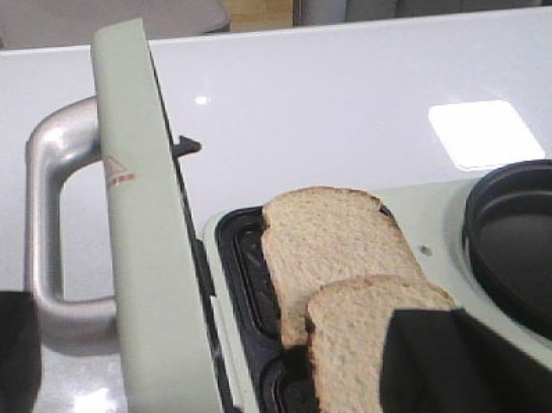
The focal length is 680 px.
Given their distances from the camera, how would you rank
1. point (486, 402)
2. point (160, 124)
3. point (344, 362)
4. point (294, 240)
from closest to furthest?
point (486, 402), point (160, 124), point (344, 362), point (294, 240)

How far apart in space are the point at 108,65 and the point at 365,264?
231 millimetres

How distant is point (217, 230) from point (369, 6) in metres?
0.936

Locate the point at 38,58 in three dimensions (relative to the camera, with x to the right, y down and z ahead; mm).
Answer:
(-263, -164, 732)

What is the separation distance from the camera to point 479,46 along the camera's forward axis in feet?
2.645

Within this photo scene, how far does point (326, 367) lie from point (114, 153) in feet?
0.630

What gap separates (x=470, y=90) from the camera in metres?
0.745

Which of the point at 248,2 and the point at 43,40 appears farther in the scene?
the point at 248,2

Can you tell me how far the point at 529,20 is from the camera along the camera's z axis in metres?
0.855

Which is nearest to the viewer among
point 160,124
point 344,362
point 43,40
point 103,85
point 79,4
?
point 160,124

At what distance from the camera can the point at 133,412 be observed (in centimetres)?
22.3

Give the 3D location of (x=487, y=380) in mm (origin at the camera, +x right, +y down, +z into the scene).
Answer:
(27, 22, 91)

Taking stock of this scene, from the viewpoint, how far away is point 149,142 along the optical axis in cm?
29.4

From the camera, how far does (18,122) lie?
65.6 centimetres

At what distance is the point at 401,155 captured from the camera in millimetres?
664

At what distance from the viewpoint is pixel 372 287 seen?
0.437 m

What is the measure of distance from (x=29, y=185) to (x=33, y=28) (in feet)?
3.606

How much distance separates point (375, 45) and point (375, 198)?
0.330 meters

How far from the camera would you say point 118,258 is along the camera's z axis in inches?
10.05

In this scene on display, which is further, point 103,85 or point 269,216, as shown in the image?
point 269,216

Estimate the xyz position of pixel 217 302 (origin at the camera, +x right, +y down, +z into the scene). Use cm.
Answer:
(-4.0, 6.5, 45.8)

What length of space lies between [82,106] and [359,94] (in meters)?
0.441
